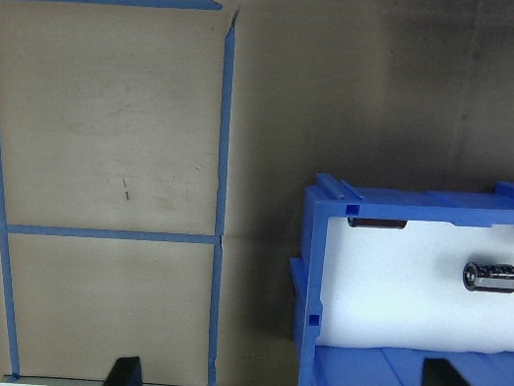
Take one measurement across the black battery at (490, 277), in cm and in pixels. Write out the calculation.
Physical size ≈ 2.7 cm
Opposite edges: (490, 291), (491, 264)
Size in pixels = √((491 - 490)² + (291 - 264)²) = 27 px
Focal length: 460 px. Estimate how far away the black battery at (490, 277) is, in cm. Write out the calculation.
Depth = focal length × physical size / size in pixels = 460 × 2.7 / 27 = 46.0 cm
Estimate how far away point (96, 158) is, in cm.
47.9
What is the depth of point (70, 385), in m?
0.549
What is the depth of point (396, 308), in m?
0.494
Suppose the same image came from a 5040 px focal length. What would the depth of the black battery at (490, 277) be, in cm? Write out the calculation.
Depth = focal length × physical size / size in pixels = 5040 × 2.7 / 27 = 504.0 cm
